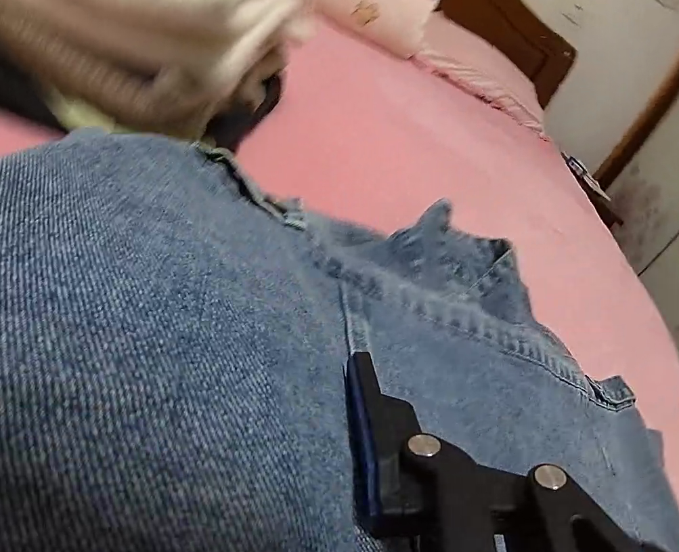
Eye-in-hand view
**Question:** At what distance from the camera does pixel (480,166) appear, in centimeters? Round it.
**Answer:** 68

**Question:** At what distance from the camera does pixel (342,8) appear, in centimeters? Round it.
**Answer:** 93

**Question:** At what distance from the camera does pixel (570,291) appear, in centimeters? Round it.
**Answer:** 52

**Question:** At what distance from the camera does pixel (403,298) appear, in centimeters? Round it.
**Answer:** 28

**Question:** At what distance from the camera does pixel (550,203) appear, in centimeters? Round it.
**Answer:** 78

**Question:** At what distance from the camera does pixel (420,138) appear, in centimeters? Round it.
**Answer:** 61

